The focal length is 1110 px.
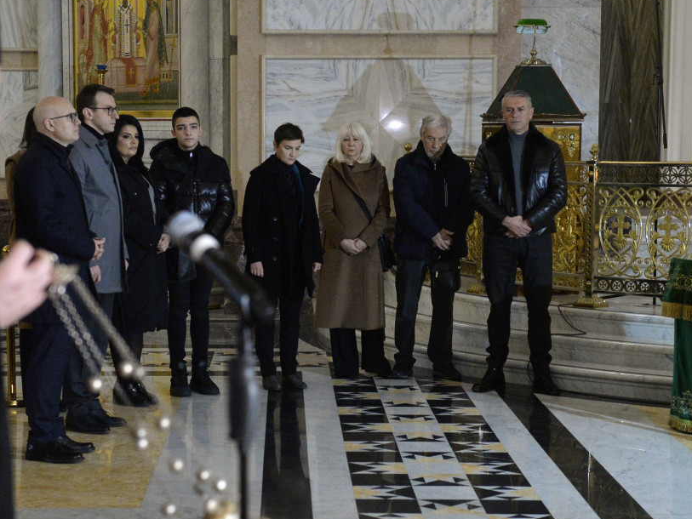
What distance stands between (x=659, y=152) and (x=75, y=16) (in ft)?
23.1

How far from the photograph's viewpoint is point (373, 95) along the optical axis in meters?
9.88

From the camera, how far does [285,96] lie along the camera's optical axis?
386 inches

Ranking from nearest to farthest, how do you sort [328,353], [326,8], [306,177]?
[306,177] < [328,353] < [326,8]

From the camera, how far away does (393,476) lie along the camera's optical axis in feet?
16.2

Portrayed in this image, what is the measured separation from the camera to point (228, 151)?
10.5 metres

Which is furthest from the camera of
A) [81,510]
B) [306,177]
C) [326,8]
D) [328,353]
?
[326,8]

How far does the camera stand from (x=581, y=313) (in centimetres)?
727

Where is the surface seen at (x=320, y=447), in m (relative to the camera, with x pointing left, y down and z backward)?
(0.13, 0.93, -5.44)

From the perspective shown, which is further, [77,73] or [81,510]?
[77,73]

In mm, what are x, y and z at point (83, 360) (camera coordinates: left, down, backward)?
(1336, 514, -5570)

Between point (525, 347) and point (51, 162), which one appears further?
point (525, 347)

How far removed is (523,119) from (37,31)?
18.9 ft

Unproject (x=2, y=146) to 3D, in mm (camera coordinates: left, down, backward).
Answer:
(3293, -1082, -10455)

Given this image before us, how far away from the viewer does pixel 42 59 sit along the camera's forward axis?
410 inches

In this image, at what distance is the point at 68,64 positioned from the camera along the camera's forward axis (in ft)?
34.4

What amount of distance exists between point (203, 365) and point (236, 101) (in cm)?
398

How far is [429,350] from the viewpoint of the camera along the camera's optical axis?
7.27m

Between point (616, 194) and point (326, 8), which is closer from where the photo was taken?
point (616, 194)

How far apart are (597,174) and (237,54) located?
3.90 meters

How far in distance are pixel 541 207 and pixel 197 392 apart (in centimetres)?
233

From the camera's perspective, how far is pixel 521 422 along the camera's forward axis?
605 centimetres

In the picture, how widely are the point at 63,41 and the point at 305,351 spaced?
426 centimetres
